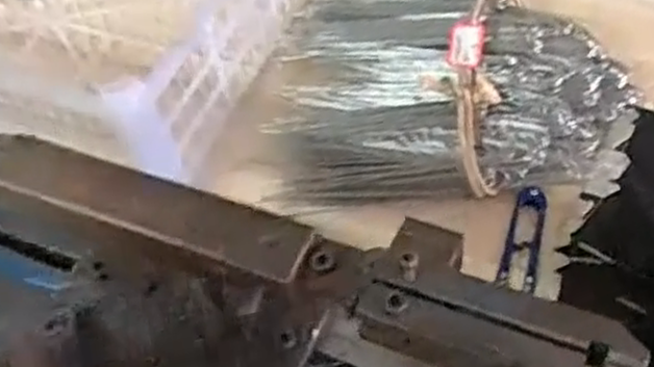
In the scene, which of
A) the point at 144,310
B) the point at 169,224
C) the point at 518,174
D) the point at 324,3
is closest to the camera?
the point at 169,224

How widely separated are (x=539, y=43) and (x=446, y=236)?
0.942 feet

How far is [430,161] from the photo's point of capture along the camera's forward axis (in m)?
0.542

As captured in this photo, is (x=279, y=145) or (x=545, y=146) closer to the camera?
(x=545, y=146)

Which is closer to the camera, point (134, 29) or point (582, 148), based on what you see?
point (582, 148)

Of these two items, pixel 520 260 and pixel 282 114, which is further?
pixel 282 114

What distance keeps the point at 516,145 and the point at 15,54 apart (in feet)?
1.306

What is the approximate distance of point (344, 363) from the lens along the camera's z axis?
435mm

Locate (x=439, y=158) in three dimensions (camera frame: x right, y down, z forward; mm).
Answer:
(77, -17, 540)

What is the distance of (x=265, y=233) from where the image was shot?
0.352 metres

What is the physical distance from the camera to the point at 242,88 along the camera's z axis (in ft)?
2.037

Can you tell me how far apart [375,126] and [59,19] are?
0.295 metres

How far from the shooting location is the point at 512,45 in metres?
0.577

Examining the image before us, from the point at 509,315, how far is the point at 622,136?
10.84 inches

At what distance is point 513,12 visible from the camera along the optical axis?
60.0cm

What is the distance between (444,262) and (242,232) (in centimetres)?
8.9

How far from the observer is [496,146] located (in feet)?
1.756

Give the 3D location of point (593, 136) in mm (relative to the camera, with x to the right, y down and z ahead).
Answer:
(187, -33, 548)

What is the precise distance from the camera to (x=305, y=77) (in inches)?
25.05

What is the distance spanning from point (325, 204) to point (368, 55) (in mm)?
127

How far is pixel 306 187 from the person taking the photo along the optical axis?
55.5cm

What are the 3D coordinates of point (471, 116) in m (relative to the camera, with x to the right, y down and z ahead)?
(0.097, -0.045, 0.534)

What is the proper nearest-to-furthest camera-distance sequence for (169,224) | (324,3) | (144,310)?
(169,224)
(144,310)
(324,3)
